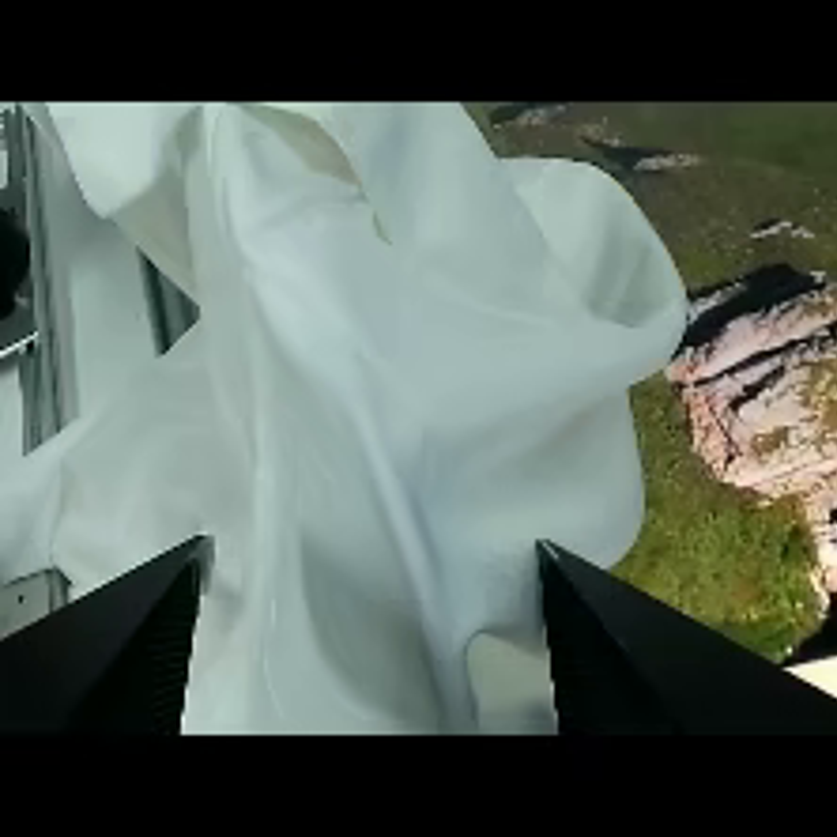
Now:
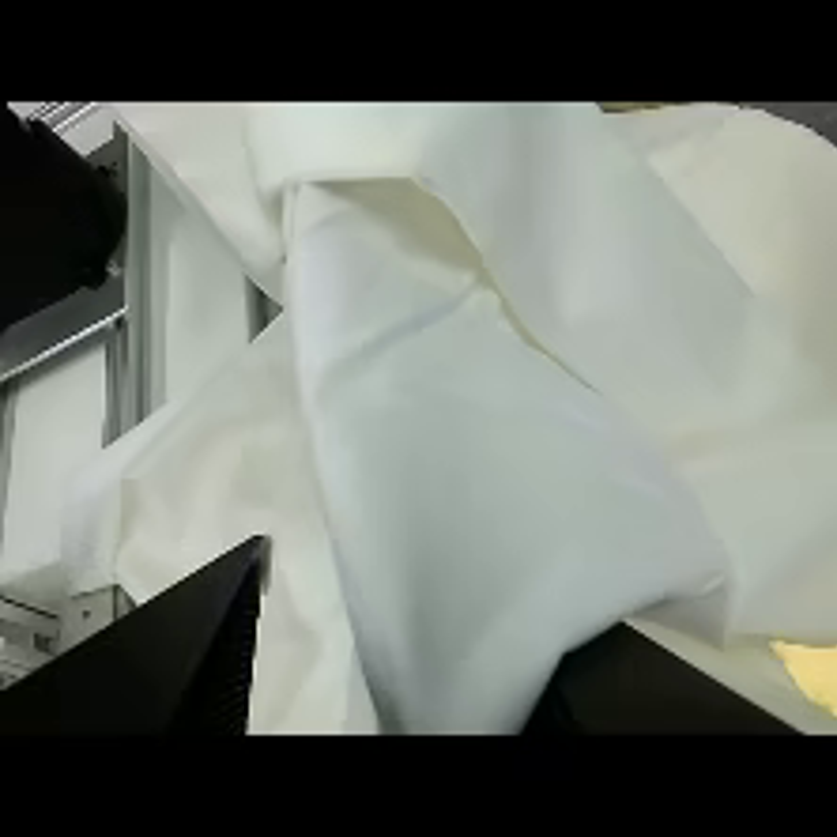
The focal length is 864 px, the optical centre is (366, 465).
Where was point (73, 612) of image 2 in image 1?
[8, 599]
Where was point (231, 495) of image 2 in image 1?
[156, 483]
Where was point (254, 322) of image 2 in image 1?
[159, 345]
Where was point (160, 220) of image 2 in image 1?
[61, 258]
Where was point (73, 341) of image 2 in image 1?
out of view
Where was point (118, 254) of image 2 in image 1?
[25, 286]
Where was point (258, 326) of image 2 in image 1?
[165, 345]
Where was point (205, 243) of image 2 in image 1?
[108, 276]
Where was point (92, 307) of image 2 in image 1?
[1, 333]
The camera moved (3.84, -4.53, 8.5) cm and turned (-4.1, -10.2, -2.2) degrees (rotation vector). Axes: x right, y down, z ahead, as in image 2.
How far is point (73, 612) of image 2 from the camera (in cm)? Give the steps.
Same point in image 1: (8, 599)
Lens distortion: small
Corrected for the turn = (8, 599) rotated by (4.1, 10.2, 2.2) degrees = (176, 520)
Disparity in x = 176 - 73 = 103 px
Pixels from centre = 176 - 366 = -190 px
Depth = (focal length * move right - pixels from centre * move ahead) / disparity = (864 * 3.84 - (-190) * 8.5) / 103 = (3317.76 - (-1615)) / 103 = 4932.76 / 103 = 47.9 cm
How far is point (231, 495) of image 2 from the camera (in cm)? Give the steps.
Same point in image 1: (156, 483)
Lens distortion: small
Corrected for the turn = (156, 483) rotated by (4.1, 10.2, 2.2) degrees = (314, 416)
Disparity in x = 314 - 231 = 83 px
Pixels from centre = 314 - 366 = -52 px
Depth = (focal length * move right - pixels from centre * move ahead) / disparity = (864 * 3.84 - (-52) * 8.5) / 83 = (3317.76 - (-442)) / 83 = 3759.76 / 83 = 45.3 cm
